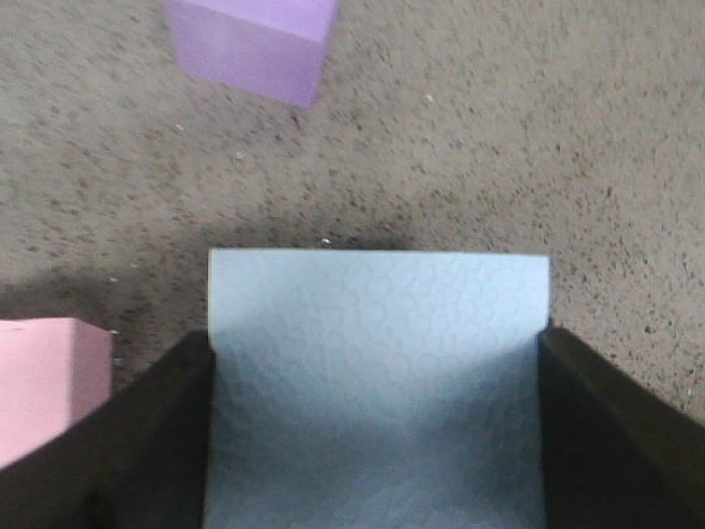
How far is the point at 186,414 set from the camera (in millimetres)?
95

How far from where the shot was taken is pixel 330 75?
0.960 feet

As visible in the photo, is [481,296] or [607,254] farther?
[607,254]

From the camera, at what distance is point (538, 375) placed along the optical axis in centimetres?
11.1

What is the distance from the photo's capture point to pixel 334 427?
4.29 inches

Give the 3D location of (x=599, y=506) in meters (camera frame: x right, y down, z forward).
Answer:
(0.034, 0.033, 0.089)

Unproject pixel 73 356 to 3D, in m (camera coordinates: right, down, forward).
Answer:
(-0.084, 0.028, 0.200)

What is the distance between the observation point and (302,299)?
11.0 centimetres

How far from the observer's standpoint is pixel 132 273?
263mm

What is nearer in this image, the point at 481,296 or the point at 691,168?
the point at 481,296

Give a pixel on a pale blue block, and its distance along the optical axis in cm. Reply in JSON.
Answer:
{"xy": [376, 397], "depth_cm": 11.0}

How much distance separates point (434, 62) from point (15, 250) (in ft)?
0.652

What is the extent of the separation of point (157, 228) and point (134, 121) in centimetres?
4.9

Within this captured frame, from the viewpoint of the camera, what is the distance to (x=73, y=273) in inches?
10.22

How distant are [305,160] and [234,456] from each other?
191 millimetres

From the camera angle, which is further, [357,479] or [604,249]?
[604,249]

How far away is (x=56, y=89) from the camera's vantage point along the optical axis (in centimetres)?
27.3

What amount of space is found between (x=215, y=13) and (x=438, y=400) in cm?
17.6
